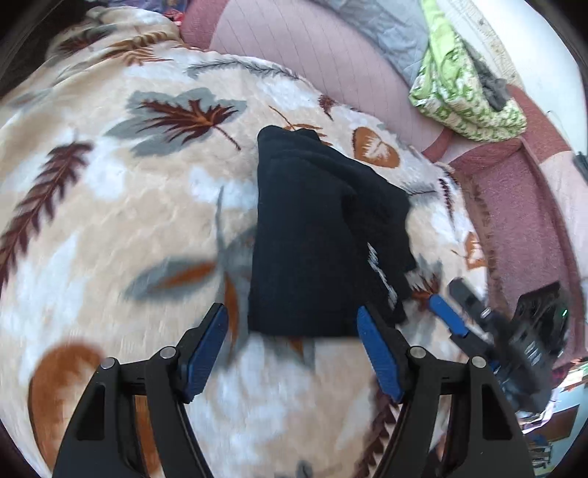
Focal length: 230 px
Please report the distance between the lens and the beige leaf-patterned blanket seen at (129, 221). Use cm.
Answer:
13.8
Which one is less deep in the scene, the spot at (229, 278) or the spot at (113, 297)?
Answer:
spot at (113, 297)
The spot at (425, 344): how much farther than the spot at (207, 235)? Use cm.
Answer:
7.9
How far back from the lens is the black pants seen at (316, 239)? Use cm.
Answer:
14.8
